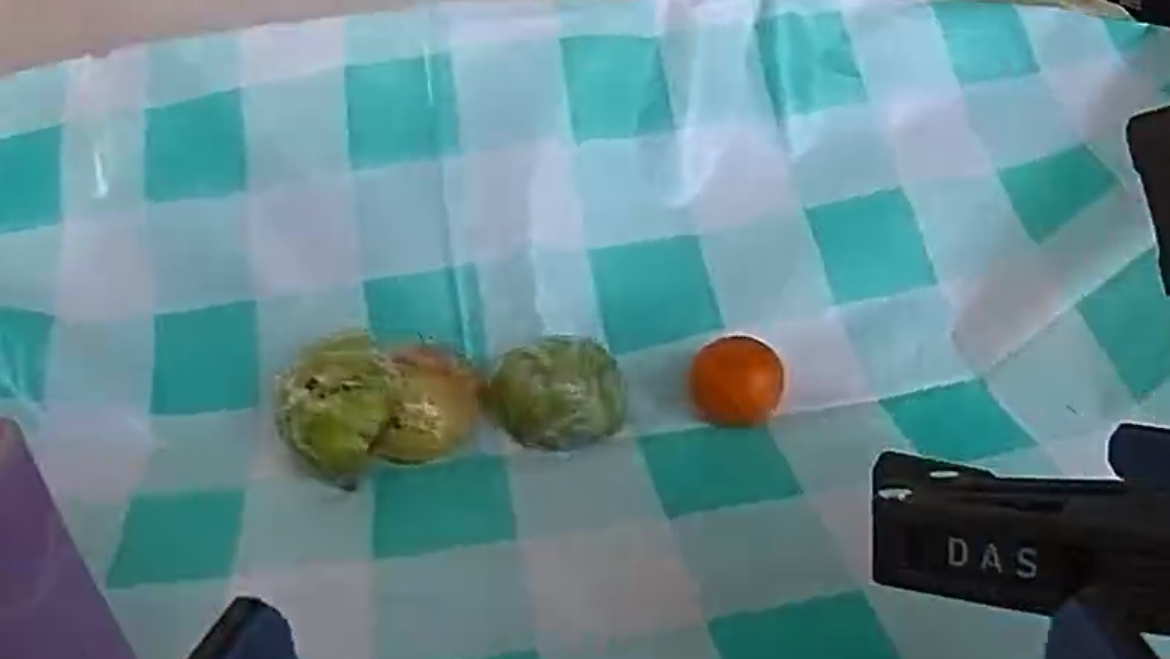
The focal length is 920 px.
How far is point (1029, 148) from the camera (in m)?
0.486
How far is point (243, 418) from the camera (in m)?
0.401
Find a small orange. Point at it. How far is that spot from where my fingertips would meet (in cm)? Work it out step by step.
Where the fingertips would meet: pixel (673, 587), depth ≈ 13.1 cm
Small orange: pixel (740, 379), depth ≈ 39.3 cm
Ahead = object depth − fingertip depth = 39.3 − 13.1 = 26.2 cm
Right of the fingertips ≈ 2.8 cm
Down from the fingertips ≈ -2.1 cm
Total distance = √(ahead² + right² + down²) = √(26.2² + 2.8² + (-2.1)²) = 26.4 cm
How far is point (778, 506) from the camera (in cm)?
35.9
